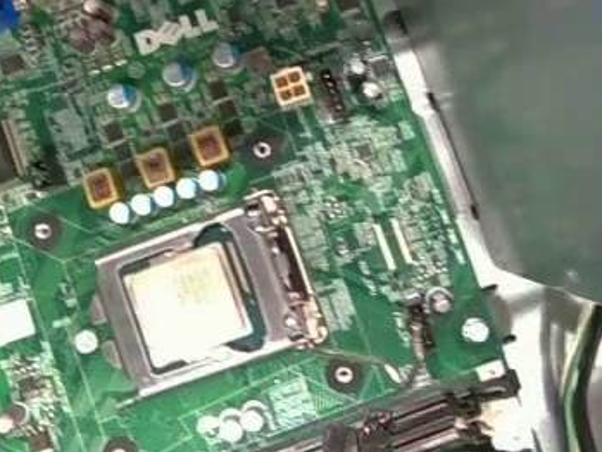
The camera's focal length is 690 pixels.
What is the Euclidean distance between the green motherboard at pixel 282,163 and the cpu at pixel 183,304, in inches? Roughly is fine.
About 2 inches.

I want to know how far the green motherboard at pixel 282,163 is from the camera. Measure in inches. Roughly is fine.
9 inches, roughly.

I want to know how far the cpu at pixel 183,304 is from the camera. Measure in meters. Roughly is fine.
0.21 meters, roughly.

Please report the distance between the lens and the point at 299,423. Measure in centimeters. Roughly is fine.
Maybe 22 centimeters.

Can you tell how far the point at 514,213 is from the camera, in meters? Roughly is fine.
That's 0.18 meters.

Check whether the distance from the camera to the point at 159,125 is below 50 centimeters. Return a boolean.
true

